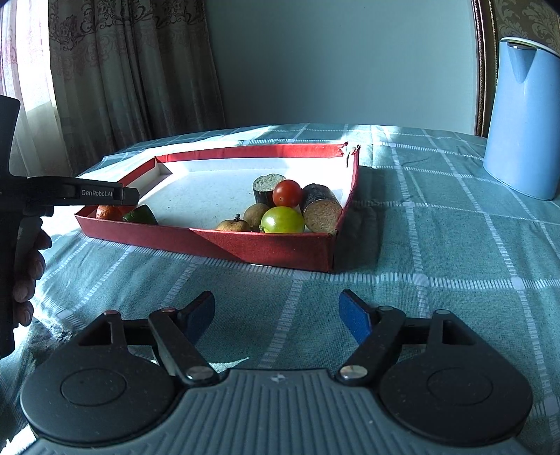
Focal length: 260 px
Q: Give the range difference of the spot at pixel (x=451, y=106) relative to the spot at pixel (x=452, y=252). Give it in centimeters. No need to be exact.
A: 56
Q: If you measured from the camera, how much farther would the spot at pixel (x=210, y=26) be than the tray at (x=259, y=245) (centimeters)? No need to be exact.
A: 85
Q: is the spot at pixel (x=207, y=358) closer than 30 cm to the camera
(Y/N)
A: Y
Q: Tell me whether the spot at pixel (x=266, y=152) is closer to the camera than the spot at pixel (x=311, y=231). (Y/N)
A: N
Q: How far away from the viewer does the spot at pixel (x=224, y=167) sit (centimeters)? No need to be exact.
A: 37
Q: how far is the tray at (x=259, y=245) from the spot at pixel (x=451, y=106) in real life
Give it in centimeters. No need to be exact.
A: 99
